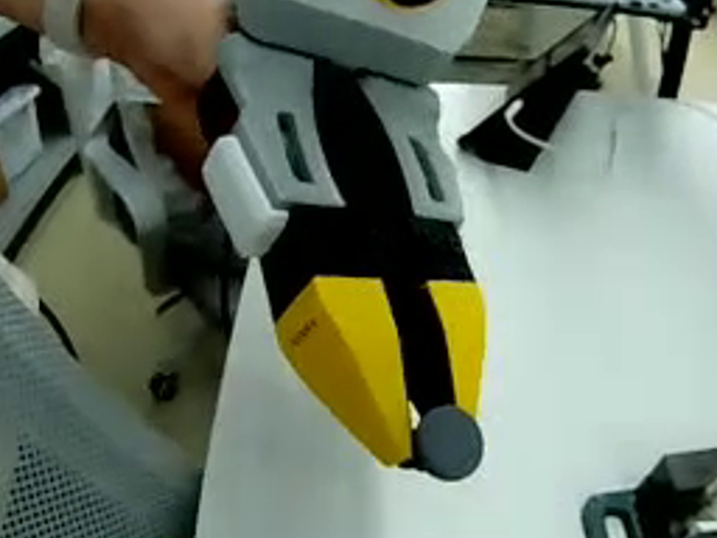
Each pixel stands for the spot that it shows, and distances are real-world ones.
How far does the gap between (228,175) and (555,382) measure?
23.2 cm

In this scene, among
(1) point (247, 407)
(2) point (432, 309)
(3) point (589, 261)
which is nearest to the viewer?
(2) point (432, 309)

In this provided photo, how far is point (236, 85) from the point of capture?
0.161 m

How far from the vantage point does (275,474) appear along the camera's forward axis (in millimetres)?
277

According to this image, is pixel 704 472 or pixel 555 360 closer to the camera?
pixel 704 472

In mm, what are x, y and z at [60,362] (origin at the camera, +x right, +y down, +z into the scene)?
(-129, 38, 229)

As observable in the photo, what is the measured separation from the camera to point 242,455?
0.941 ft

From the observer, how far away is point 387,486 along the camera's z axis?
27.0 cm

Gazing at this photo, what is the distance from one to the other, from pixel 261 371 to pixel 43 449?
0.139 metres

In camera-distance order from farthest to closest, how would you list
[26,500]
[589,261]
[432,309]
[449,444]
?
1. [589,261]
2. [26,500]
3. [432,309]
4. [449,444]

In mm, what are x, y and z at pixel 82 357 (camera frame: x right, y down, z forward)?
(-650, 198, 1274)

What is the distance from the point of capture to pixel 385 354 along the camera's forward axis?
0.142 meters

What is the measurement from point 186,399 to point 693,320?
1.024 m

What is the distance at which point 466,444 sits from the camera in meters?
0.136

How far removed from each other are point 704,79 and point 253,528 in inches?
132.77

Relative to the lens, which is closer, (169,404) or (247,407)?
(247,407)

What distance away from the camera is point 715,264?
15.32 inches

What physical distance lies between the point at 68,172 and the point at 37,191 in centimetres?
19.9

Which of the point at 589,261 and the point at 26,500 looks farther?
the point at 589,261

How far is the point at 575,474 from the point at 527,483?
2.5cm

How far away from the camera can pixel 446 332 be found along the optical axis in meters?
0.155

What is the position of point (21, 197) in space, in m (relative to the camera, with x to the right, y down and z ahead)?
(-1.023, -0.215, 1.575)

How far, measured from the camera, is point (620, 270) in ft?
1.267
